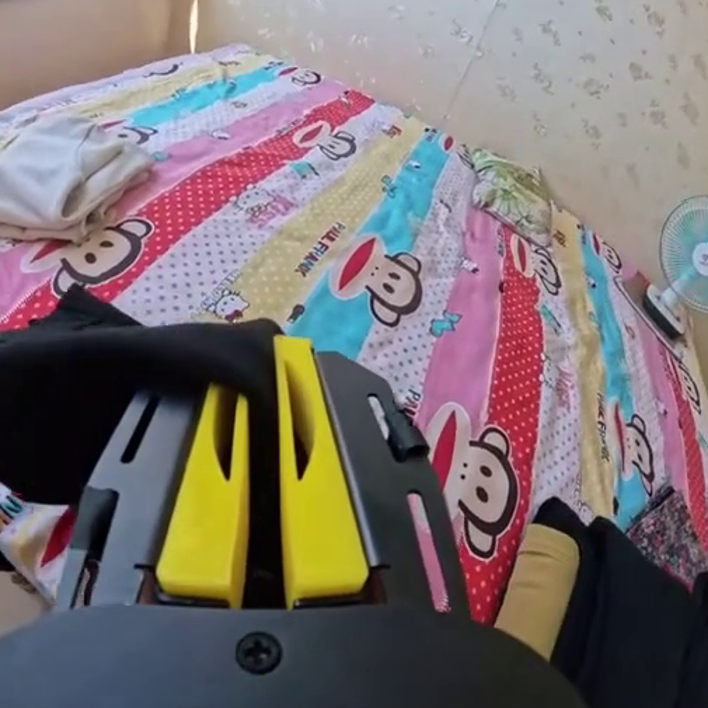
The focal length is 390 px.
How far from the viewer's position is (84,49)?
3.400ft

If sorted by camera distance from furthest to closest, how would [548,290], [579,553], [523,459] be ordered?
[548,290] → [523,459] → [579,553]

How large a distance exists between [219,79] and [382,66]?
0.664 metres

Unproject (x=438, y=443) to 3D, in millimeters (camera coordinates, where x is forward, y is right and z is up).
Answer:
(589, 130, -133)

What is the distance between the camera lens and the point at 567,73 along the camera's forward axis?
3.744ft

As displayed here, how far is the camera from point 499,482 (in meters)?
0.588

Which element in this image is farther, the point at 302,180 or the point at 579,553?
the point at 302,180

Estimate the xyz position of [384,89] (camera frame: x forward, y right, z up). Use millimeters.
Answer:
(1421, 176, 1074)

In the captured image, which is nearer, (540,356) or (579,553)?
(579,553)

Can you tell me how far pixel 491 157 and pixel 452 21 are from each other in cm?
54.3

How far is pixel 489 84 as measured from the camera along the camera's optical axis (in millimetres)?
1280

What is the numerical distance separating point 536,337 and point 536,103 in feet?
3.346

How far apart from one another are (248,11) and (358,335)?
1691mm

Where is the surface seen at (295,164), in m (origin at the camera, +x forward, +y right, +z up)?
(0.902, -0.130, 0.468)

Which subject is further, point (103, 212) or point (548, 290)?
point (548, 290)

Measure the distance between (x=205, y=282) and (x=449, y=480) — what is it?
481mm

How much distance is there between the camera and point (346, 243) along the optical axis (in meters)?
0.781

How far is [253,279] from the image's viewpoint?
632 millimetres

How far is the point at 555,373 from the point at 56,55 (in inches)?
75.99

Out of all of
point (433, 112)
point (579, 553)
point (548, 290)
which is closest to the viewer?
point (579, 553)

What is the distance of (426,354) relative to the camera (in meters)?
0.696

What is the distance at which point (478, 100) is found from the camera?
133.5 centimetres

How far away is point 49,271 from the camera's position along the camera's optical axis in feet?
1.577
